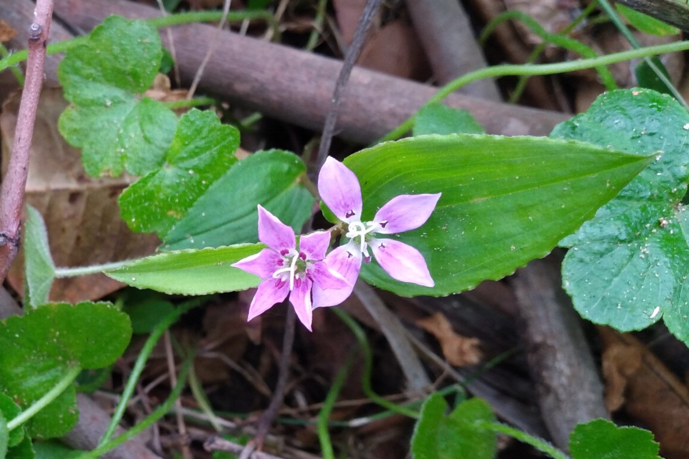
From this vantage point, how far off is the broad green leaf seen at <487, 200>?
0.150 m
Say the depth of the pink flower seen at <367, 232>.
0.150 m
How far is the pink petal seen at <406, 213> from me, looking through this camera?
0.146 m
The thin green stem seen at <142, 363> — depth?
0.187 m
